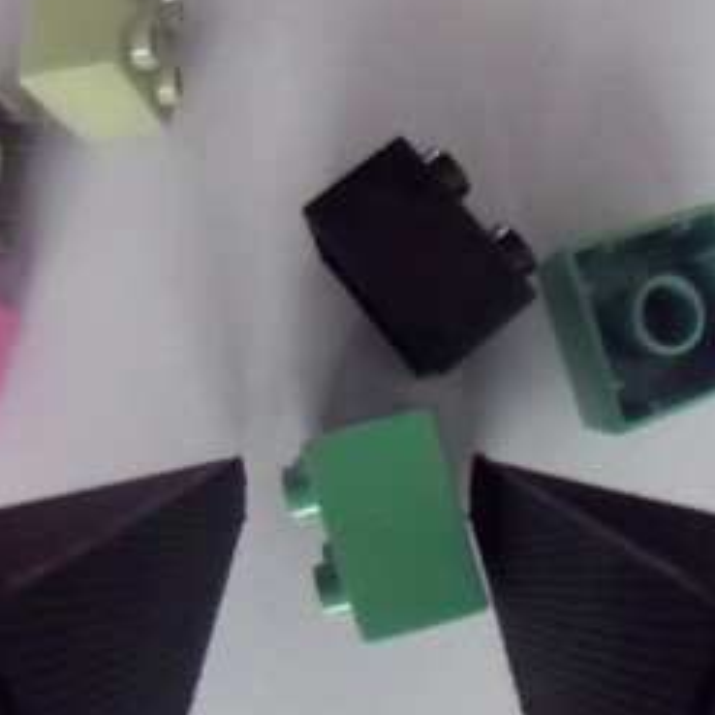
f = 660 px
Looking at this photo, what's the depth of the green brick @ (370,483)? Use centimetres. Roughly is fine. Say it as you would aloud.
nine centimetres
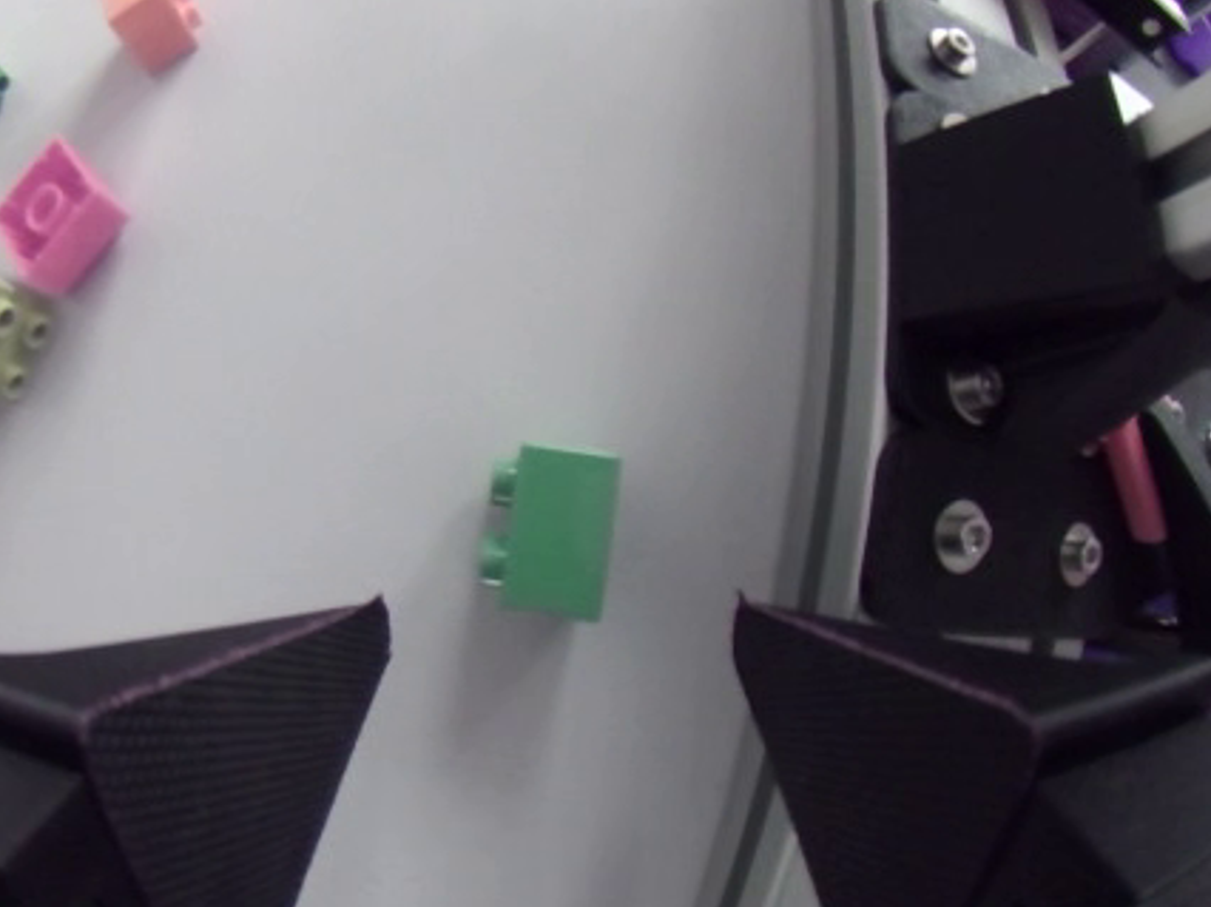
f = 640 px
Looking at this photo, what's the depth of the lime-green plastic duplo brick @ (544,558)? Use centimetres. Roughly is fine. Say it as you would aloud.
twelve centimetres
